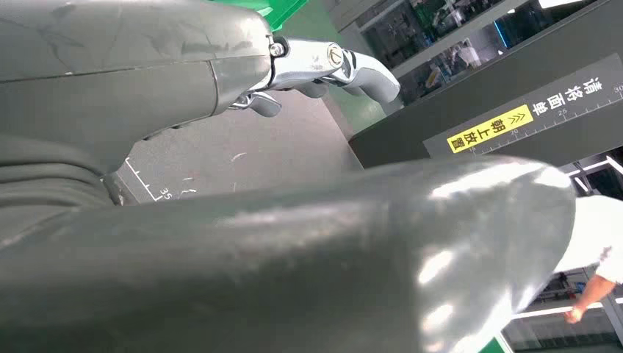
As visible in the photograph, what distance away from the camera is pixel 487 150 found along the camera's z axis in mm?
395
